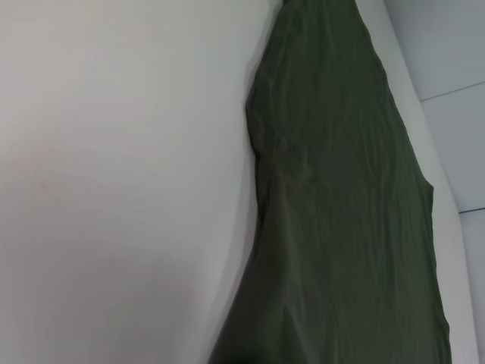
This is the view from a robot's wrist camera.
Out of the bare table @ (114, 166) and the shirt @ (341, 213), closest to the camera is the bare table.
From the camera's viewpoint, the farther of the surface at (424, 253) and the surface at (362, 138) is the surface at (424, 253).
Between the surface at (463, 129) and the surface at (276, 36), the greater distance from the camera belongs to the surface at (463, 129).
In this image, the depth of the surface at (170, 231) is roughly 7.5 inches.
Comparing the surface at (279, 59) and the surface at (352, 22), the smaller distance from the camera belongs to the surface at (279, 59).
Taking depth into account, the bare table @ (114, 166) and the shirt @ (341, 213) are 9.7 inches apart.
